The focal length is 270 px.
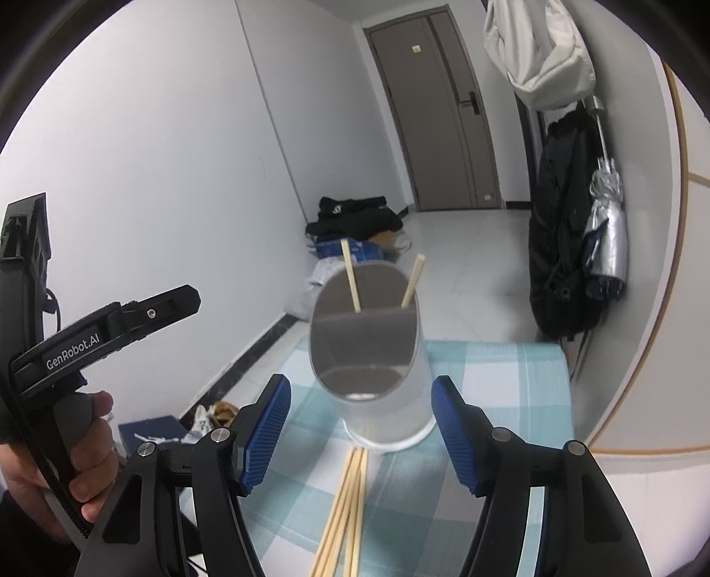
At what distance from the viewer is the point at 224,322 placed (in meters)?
1.077

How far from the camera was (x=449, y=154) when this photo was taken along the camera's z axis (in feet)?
6.855

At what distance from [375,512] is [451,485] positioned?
0.265 ft

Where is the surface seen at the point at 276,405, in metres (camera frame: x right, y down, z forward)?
(-0.033, 0.037, 0.096)

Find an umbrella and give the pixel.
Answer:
(608, 231)

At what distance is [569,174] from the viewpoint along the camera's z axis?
311 mm

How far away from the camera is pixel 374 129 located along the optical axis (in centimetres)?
198.5

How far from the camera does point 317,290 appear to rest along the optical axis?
139.8 centimetres

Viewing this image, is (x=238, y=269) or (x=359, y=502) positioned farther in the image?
(x=238, y=269)

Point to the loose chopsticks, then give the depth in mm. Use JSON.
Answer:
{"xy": [346, 502], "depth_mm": 231}

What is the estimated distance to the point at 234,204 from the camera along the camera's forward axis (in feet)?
3.454

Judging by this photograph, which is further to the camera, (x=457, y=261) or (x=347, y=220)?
(x=457, y=261)

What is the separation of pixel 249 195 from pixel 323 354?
112.4 cm

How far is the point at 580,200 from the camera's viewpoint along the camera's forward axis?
1.033 feet

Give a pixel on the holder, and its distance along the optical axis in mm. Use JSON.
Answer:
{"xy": [377, 400], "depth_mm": 221}

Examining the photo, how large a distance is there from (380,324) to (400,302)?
29mm

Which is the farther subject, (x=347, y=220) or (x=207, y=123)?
(x=347, y=220)

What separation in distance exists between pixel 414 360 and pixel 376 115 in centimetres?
248.4

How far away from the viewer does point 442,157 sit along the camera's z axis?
7.022ft

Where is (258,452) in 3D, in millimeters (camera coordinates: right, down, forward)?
(-34, 47, 75)
